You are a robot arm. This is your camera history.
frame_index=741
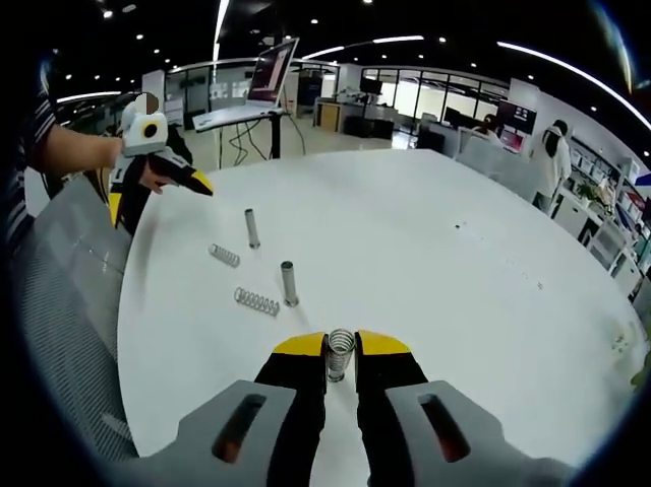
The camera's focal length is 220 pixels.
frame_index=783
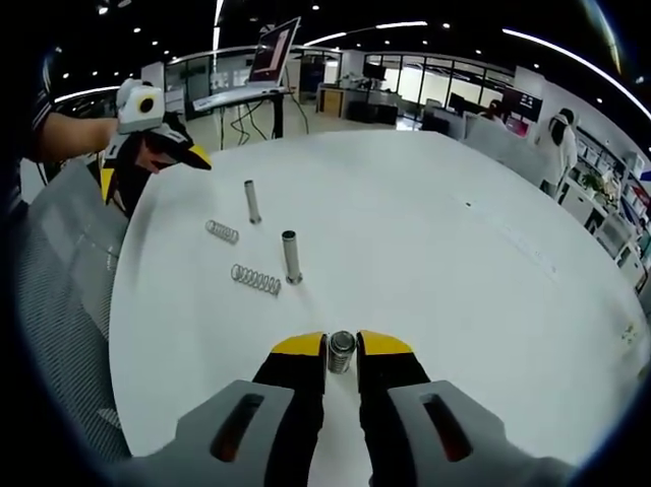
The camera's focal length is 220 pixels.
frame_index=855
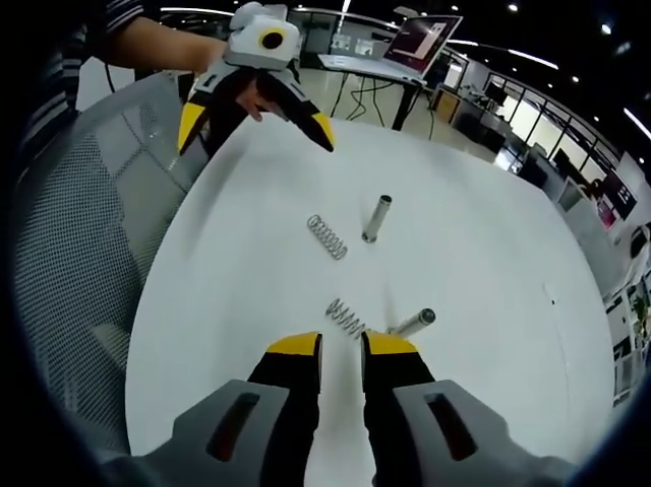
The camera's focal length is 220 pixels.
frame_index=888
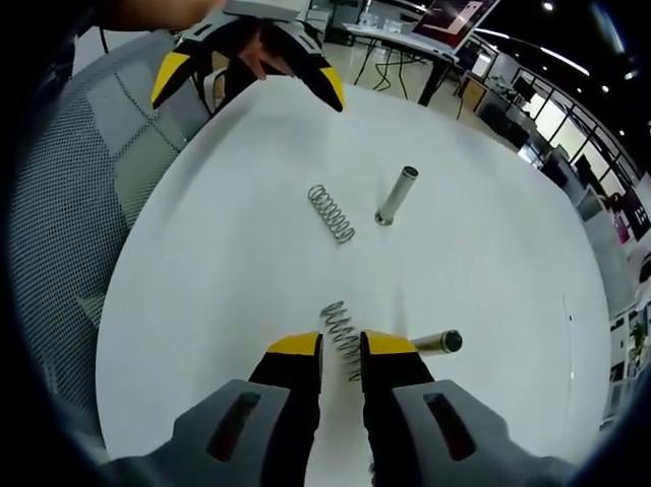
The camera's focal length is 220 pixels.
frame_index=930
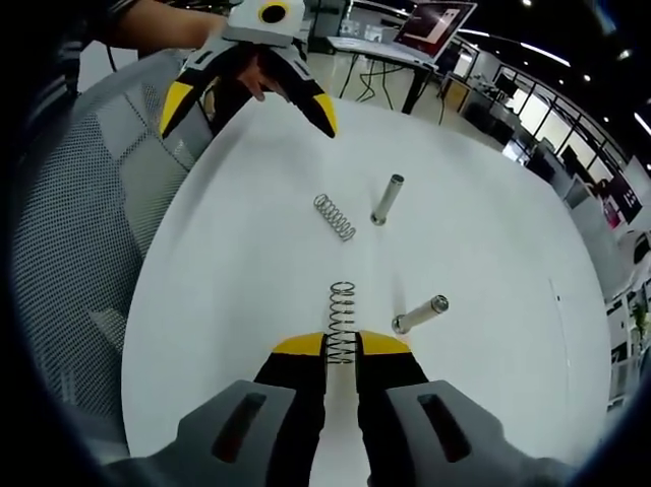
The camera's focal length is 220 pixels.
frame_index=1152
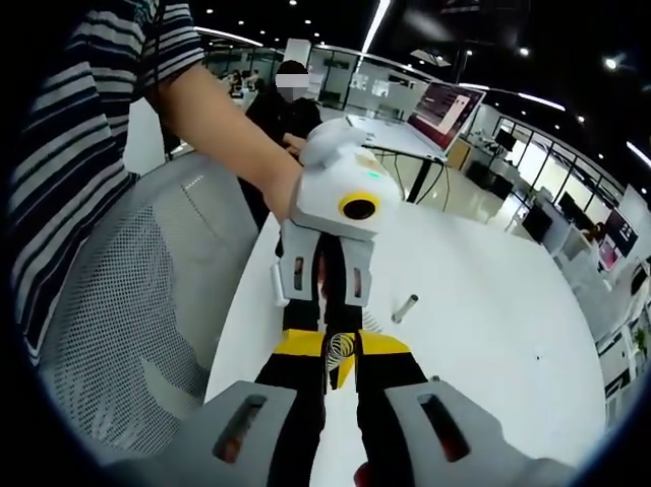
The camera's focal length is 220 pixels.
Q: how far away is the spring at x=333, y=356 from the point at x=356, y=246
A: The distance separating the point at x=356, y=246 and the spring at x=333, y=356 is roughly 95 mm.
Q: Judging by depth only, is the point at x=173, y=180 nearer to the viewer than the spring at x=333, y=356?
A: no
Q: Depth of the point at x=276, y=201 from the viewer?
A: In camera coordinates, the point at x=276, y=201 has a depth of 200 mm.
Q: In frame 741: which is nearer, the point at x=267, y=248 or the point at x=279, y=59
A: Weighing the point at x=267, y=248 against the point at x=279, y=59 for camera distance, the nearer is the point at x=267, y=248.
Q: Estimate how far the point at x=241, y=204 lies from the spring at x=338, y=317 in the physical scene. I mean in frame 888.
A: The segment joining the spring at x=338, y=317 and the point at x=241, y=204 has a length of 117 mm.
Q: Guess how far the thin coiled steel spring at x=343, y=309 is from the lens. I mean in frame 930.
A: Along the camera's viewing axis, the thin coiled steel spring at x=343, y=309 is 160 mm out.
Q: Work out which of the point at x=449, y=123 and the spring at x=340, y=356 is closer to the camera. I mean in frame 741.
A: Comparing how far the point at x=449, y=123 and the spring at x=340, y=356 are from the camera, the nearer is the spring at x=340, y=356.
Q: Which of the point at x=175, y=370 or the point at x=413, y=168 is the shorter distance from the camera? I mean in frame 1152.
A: Between the point at x=175, y=370 and the point at x=413, y=168, the one more in the foreground is the point at x=175, y=370.
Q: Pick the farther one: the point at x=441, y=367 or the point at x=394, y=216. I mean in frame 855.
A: For the point at x=441, y=367 versus the point at x=394, y=216, the deeper object is the point at x=394, y=216.
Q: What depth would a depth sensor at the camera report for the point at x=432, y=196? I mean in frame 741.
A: Along the camera's viewing axis, the point at x=432, y=196 is 487 mm out.
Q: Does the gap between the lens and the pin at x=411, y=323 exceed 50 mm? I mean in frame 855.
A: yes
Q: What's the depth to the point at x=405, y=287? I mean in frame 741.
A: The point at x=405, y=287 lies at roughly 252 mm from the camera.
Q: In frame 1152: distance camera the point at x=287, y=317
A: The camera sees the point at x=287, y=317 at a depth of 140 mm.
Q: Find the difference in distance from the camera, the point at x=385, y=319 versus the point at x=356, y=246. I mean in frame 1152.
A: Along the depth axis, the point at x=385, y=319 lies beyond the point at x=356, y=246 by 102 mm.
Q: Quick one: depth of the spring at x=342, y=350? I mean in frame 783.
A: The depth at the spring at x=342, y=350 is 110 mm.
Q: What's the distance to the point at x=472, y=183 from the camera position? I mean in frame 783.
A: The camera sees the point at x=472, y=183 at a depth of 448 mm.
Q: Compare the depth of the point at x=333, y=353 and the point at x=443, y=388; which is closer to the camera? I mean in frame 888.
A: Of the point at x=443, y=388 and the point at x=333, y=353, the one nearer the lens is the point at x=443, y=388.
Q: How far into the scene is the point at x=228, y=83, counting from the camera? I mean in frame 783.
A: The point at x=228, y=83 has a depth from the camera of 3661 mm.
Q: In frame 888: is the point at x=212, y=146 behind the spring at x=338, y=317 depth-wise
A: yes
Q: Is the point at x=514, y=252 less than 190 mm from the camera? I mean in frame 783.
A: no
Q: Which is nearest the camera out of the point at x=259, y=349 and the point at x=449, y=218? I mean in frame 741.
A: Between the point at x=449, y=218 and the point at x=259, y=349, the nearer to the camera turns out to be the point at x=259, y=349.
